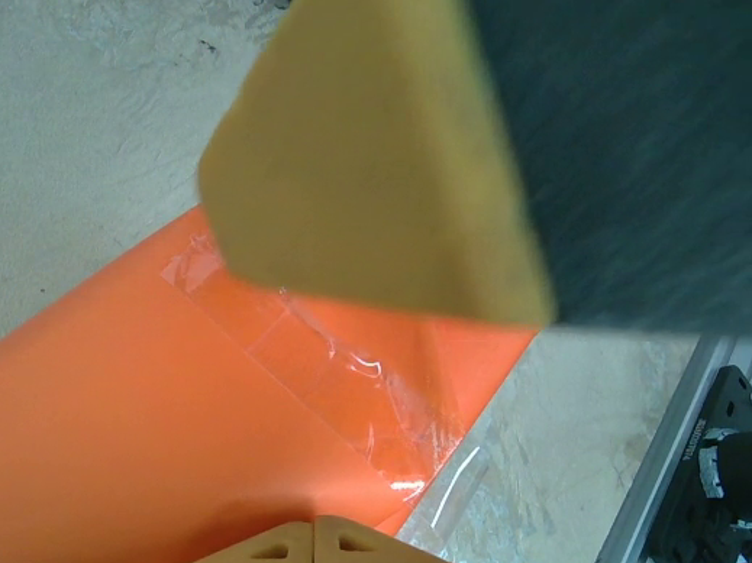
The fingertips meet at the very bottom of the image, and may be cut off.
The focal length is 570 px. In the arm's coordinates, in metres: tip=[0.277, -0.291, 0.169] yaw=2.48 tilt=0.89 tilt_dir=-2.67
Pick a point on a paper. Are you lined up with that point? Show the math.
Paper: at (110, 429)
Going straight down, the gripper lands at: (129, 534)
Offset right in the picture ≈ -0.034 m
Offset up in the picture ≈ 0.016 m
Picture right, in the arm's axes = (cos(yaw), sin(yaw)) = (cos(2.48), sin(2.48)) = (-0.789, 0.614)
Picture up, in the arm's axes = (-sin(yaw), cos(yaw)) = (-0.614, -0.789)
Move = offset right · picture right + offset up · picture up = -0.034 · (-0.789, 0.614) + 0.016 · (-0.614, -0.789) = (0.017, -0.034) m
Target = tip + move = (0.277, -0.291) + (0.017, -0.034) = (0.294, -0.325) m
Length of the move = √(0.017² + (-0.034)²) = 0.038 m
Lined up (within 0.02 m)? 0.038 ≥ 0.02, so no
